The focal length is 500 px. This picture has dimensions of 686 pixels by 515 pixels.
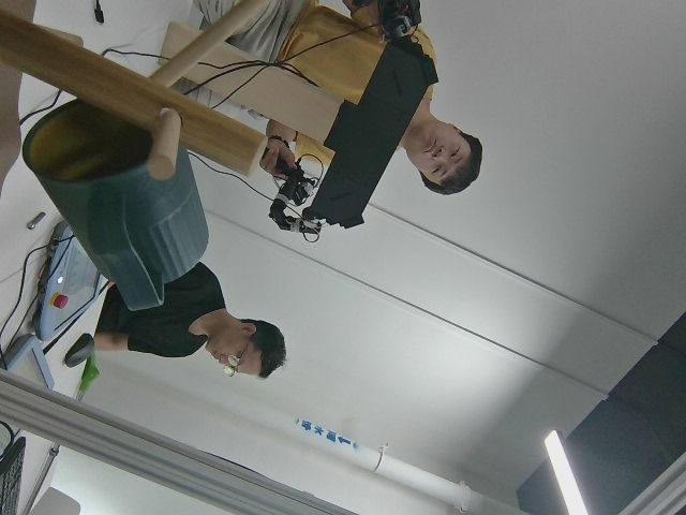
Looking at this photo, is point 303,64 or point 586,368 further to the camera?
point 586,368

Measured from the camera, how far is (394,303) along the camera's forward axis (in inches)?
110.43

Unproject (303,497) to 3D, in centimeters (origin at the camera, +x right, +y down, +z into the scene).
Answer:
(-5.5, 33.1, 69.6)

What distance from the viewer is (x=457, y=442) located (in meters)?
3.203

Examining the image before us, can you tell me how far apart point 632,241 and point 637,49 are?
93.1 centimetres

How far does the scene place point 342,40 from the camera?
148.1 cm

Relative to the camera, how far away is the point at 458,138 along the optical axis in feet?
5.084

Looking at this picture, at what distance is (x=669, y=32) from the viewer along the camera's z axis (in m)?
2.129

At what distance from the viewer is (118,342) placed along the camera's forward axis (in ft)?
6.050

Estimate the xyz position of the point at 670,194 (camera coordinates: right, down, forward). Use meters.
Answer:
(1.603, -0.322, 2.436)

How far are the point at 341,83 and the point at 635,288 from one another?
2060 mm

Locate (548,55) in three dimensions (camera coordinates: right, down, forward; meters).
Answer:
(0.905, -0.907, 2.201)

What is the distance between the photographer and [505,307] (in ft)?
9.081

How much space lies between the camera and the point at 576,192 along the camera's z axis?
246.3 cm

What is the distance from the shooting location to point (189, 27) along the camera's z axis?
107.3 cm

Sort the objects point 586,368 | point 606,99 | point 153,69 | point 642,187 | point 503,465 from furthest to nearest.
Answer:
point 503,465 > point 586,368 > point 642,187 > point 606,99 > point 153,69

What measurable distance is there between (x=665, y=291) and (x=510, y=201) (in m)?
1.000

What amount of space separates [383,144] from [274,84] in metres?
0.269

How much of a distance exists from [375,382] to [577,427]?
4.221ft

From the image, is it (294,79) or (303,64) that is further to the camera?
(303,64)

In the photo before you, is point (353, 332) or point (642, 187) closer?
point (642, 187)

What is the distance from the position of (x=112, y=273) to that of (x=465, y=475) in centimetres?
350.0

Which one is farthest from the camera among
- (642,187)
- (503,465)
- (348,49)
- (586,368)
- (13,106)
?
(503,465)
